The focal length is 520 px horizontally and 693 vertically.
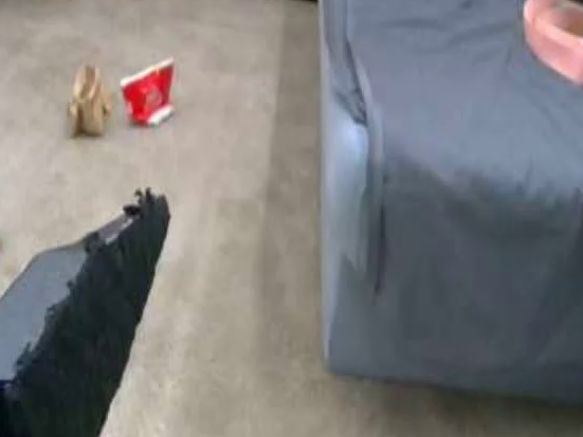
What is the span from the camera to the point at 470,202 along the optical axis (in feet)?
1.823

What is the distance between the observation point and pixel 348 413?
73.1 centimetres

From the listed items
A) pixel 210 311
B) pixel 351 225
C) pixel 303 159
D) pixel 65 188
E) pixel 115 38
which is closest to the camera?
pixel 351 225

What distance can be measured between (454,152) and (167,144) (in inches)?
29.97

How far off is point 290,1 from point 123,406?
5.125 feet

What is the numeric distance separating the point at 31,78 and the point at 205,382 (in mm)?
867

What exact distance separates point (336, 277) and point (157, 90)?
71.0 centimetres

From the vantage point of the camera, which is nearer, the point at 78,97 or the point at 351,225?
the point at 351,225

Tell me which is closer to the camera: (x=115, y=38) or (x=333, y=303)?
(x=333, y=303)

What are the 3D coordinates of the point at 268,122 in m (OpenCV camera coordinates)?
(-0.054, -0.182, 1.306)

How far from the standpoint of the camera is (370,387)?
76.7cm

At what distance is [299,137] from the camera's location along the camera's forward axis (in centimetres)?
127.5

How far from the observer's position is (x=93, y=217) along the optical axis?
95.9 cm

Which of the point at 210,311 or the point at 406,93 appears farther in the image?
the point at 210,311

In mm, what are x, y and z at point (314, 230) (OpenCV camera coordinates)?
(50, 17, 1019)

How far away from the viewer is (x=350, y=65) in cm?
72.4

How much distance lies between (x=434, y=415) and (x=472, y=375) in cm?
10.1

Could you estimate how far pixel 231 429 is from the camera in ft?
2.287

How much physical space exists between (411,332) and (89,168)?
73.3 cm

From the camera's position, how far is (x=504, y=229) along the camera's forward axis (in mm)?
563

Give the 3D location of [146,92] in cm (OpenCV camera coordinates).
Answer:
(-32.6, -21.6, 120.6)

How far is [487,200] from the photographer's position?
21.91 inches

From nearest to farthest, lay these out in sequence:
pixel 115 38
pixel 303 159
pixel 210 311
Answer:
pixel 210 311 < pixel 303 159 < pixel 115 38
